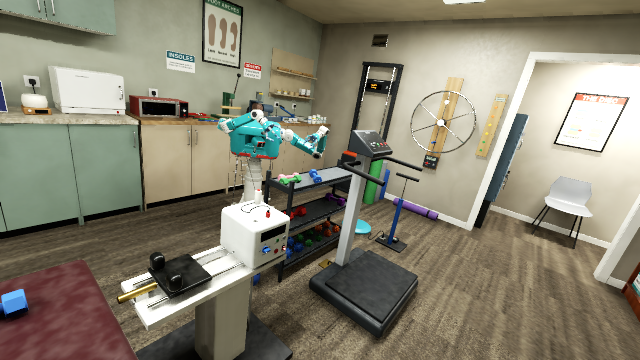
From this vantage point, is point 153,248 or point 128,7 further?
point 128,7

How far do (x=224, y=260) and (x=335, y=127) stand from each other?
3.536m

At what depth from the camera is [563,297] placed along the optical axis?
2.300 metres

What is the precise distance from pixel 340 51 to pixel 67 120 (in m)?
3.505

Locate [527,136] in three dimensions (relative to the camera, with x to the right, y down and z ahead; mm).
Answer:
(3063, -642, 3839)

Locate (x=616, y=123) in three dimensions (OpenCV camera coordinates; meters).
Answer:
(3.720, -0.709, 3.263)

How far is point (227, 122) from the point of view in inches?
74.92

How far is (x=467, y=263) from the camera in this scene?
8.492 feet

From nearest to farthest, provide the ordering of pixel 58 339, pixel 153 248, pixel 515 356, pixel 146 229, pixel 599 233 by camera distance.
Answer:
pixel 58 339
pixel 515 356
pixel 153 248
pixel 146 229
pixel 599 233

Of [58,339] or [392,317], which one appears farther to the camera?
[392,317]

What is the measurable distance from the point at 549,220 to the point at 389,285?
347.5 centimetres

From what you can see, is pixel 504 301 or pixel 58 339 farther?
pixel 504 301

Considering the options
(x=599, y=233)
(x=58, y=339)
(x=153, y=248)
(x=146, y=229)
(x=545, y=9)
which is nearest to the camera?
(x=58, y=339)

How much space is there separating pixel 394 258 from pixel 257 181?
1.487m

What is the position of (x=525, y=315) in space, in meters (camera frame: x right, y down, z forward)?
(1.583, 1.044, 2.004)

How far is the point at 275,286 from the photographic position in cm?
188.4

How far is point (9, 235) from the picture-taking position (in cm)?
193.2

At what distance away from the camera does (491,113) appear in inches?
118.15

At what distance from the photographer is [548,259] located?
293.6cm

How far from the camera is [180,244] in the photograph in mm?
2172

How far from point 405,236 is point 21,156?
3.333 m

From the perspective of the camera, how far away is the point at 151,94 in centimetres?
270.8

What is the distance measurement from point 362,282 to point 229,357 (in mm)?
965
